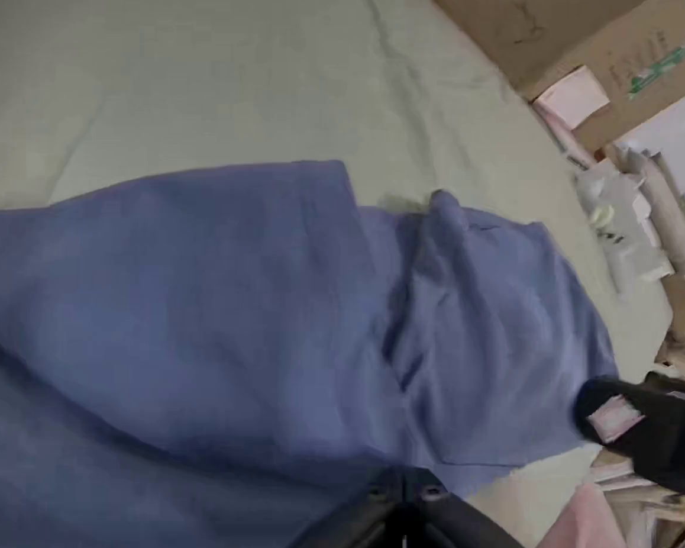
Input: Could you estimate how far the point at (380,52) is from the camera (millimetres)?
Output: 310
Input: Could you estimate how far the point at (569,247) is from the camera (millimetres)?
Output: 336
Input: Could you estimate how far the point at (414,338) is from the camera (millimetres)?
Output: 136
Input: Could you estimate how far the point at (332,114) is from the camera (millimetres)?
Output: 217
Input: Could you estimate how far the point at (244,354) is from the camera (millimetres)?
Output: 109
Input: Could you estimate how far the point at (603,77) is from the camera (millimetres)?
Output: 540
